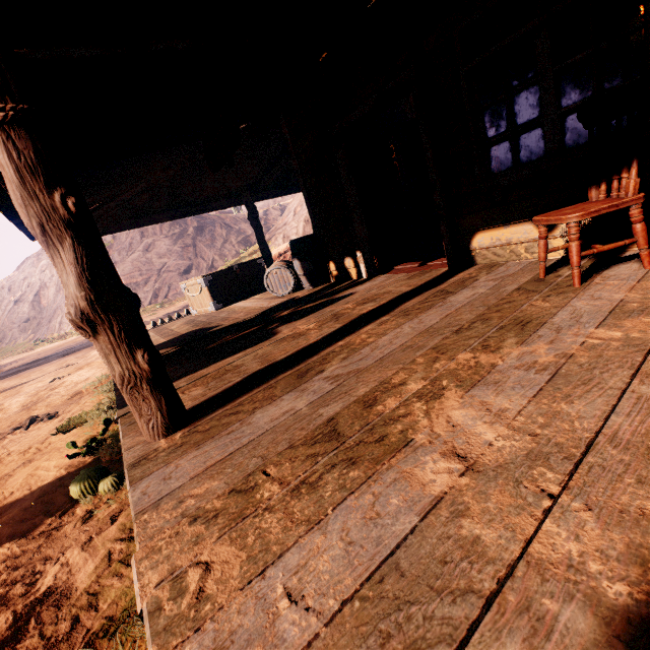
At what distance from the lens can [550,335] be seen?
5.99ft

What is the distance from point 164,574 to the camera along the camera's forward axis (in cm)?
110

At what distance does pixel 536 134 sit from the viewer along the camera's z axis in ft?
31.0

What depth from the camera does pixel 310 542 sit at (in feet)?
3.40

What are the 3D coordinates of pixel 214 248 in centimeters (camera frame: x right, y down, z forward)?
(-1281, -891, 3778)

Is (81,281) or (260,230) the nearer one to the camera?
(81,281)

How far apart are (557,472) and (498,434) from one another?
0.24 meters

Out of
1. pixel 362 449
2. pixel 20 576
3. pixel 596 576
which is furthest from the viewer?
pixel 20 576

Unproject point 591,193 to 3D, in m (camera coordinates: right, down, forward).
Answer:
(2.08, -1.03, 2.54)

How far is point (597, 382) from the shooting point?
134 centimetres

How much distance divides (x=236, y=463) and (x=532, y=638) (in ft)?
4.15

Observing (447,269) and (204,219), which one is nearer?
(447,269)

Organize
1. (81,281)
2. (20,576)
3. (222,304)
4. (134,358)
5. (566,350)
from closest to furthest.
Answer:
(566,350) → (81,281) → (134,358) → (20,576) → (222,304)

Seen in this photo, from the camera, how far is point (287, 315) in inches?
179

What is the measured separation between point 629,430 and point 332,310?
3.17 m

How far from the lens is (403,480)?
1160mm

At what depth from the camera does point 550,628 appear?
67cm

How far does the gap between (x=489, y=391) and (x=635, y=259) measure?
2.15m

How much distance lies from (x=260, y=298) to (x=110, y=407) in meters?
3.54

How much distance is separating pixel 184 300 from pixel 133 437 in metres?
31.1

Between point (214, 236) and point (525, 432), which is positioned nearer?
point (525, 432)

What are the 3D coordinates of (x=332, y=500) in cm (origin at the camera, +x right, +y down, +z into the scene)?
(3, 63, 117)

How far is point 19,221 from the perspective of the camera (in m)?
5.73
